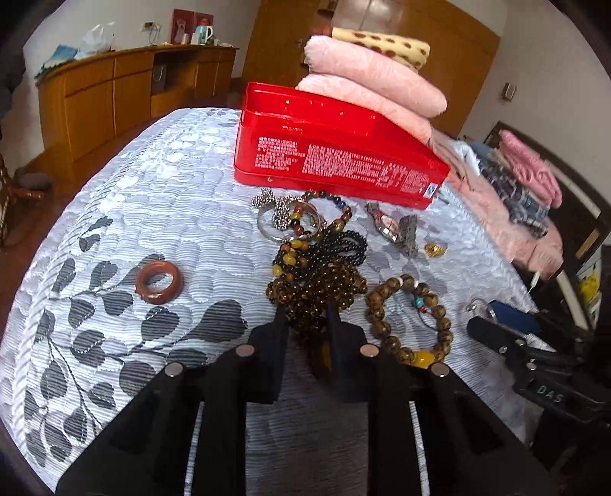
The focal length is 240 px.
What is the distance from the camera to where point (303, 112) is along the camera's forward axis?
363mm

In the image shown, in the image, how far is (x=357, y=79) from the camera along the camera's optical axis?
76.5cm

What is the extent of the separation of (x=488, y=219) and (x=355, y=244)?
100.8cm

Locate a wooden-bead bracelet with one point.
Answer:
(409,317)

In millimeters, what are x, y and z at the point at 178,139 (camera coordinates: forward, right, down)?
(245, -165, -144)

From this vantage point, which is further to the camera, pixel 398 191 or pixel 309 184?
pixel 398 191

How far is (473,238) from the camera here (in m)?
0.279

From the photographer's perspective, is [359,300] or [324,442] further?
[359,300]

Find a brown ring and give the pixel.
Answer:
[159, 282]

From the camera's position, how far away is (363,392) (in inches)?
2.52

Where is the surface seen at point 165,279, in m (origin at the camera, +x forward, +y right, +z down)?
(0.123, -0.085, 0.017)

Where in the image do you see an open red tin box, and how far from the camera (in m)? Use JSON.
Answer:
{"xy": [336, 153], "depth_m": 0.199}

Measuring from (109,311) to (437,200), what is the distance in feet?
1.330

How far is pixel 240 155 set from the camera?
7.47 inches

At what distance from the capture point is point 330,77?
2.590 ft

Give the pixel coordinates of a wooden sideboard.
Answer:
(126,95)

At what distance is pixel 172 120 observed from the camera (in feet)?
0.932

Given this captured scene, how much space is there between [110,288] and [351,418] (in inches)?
6.05

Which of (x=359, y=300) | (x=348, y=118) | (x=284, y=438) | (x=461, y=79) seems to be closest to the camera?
(x=284, y=438)

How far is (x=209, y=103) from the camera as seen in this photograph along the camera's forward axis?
6.055ft

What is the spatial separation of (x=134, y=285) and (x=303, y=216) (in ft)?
0.470
